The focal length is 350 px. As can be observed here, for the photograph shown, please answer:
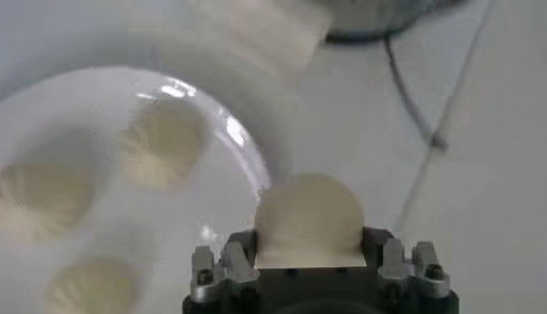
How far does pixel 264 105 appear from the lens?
43.1 centimetres

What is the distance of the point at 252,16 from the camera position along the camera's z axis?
227 mm

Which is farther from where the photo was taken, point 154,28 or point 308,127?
point 308,127

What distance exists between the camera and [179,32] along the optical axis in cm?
39.9

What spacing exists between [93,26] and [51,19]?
36mm

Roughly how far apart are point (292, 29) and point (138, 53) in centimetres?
22.1

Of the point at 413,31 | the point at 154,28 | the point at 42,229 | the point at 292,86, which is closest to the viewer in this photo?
the point at 42,229

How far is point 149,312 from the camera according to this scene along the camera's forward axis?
0.398m

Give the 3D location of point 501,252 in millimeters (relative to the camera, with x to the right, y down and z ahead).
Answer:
(371, 156, 538)

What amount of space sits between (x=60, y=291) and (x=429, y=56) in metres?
0.537

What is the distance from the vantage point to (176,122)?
14.99 inches

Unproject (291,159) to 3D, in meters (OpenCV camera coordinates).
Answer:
(0.024, 0.003, 0.444)

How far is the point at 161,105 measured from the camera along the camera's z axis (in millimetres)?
380

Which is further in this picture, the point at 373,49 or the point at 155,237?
the point at 373,49

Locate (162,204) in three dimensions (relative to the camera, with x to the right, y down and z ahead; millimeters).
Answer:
(-122, 53, 398)

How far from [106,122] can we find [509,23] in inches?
22.83

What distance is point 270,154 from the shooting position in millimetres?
436

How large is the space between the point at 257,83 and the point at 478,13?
1.255 feet

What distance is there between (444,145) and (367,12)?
0.291 metres

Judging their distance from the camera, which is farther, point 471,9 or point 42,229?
point 471,9

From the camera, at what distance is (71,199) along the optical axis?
357mm

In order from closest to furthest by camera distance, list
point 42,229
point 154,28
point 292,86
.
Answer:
point 42,229
point 154,28
point 292,86

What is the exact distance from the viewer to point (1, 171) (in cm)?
34.7
